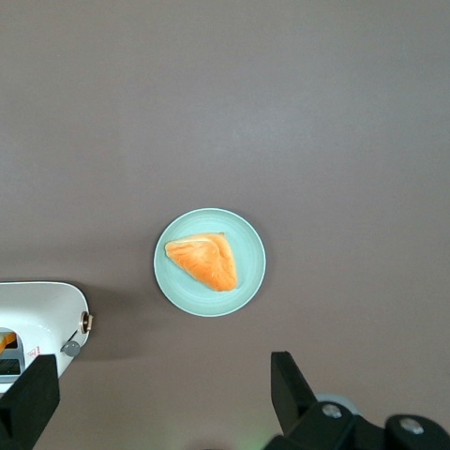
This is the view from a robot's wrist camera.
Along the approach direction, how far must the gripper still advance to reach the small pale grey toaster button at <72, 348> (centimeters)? 36.8 centimeters
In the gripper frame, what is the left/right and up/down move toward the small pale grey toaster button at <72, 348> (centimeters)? 17.0 centimeters left, 18.0 centimeters down
